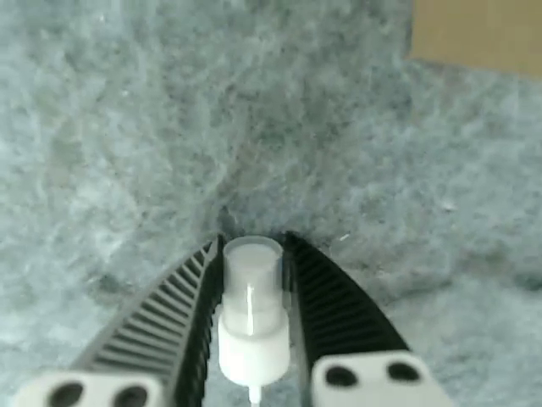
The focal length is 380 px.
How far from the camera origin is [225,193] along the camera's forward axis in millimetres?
113

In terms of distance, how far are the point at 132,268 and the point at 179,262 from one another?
18mm

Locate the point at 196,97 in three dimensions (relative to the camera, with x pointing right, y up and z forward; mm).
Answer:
(-20, 29, 101)

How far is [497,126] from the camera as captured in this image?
104 millimetres

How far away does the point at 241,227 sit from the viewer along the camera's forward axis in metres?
0.12

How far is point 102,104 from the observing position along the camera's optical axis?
0.10 metres

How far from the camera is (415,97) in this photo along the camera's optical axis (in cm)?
10.1

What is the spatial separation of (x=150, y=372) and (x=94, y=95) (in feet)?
0.23

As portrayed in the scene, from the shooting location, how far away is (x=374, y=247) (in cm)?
12.0

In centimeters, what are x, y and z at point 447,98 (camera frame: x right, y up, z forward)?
(4.7, 2.9, 10.1)

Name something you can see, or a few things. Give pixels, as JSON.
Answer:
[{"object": "cardboard box", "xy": [474, 35]}]

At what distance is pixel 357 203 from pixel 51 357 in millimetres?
119

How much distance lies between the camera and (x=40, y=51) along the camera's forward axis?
0.314 feet

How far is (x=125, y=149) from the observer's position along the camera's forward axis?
0.11m

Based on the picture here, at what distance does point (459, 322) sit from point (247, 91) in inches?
4.04
